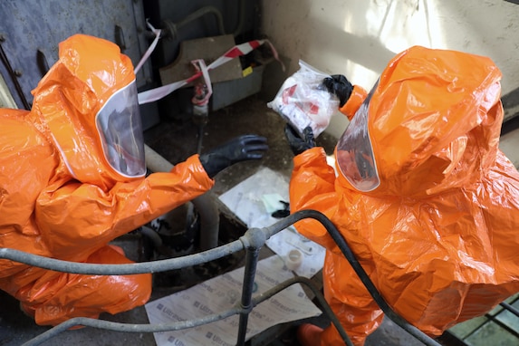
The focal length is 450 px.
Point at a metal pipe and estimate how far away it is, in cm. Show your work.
Position in the image: (198, 203)
Endpoints: (146, 145), (217, 245)
Span in the image = sqrt((217 - 146)**2 + (245 - 145)**2) = 123 px
Actual span ~ 45.7 cm
Distance from the camera = focal length * actual span / span in the image = 450 * 45.7 / 123 = 167.2 cm
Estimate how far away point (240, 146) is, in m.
1.40
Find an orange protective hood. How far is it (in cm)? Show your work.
Position in the image: (433, 120)
Endpoints: (397, 195), (467, 53)
Span in the image = sqrt((467 - 397)**2 + (195 - 53)**2) = 158 px
Actual span ~ 33.0 cm
Distance from the camera = focal length * actual span / span in the image = 450 * 33.0 / 158 = 94.0 cm
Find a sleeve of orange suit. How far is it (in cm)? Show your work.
Position in the image: (112, 207)
Endpoints: (42, 231), (208, 177)
Span in the image = sqrt((208 - 42)**2 + (231 - 177)**2) = 175 px
Actual span ~ 47.4 cm
Distance from the camera = focal length * actual span / span in the image = 450 * 47.4 / 175 = 121.9 cm
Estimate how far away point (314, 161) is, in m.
1.33
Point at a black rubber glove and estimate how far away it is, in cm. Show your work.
Position in the image: (234, 153)
Endpoints: (202, 165), (265, 140)
Span in the image = sqrt((265 - 202)**2 + (165 - 140)**2) = 68 px
Actual span ~ 20.9 cm
Distance from the camera = focal length * actual span / span in the image = 450 * 20.9 / 68 = 138.3 cm
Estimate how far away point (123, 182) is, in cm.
128.4
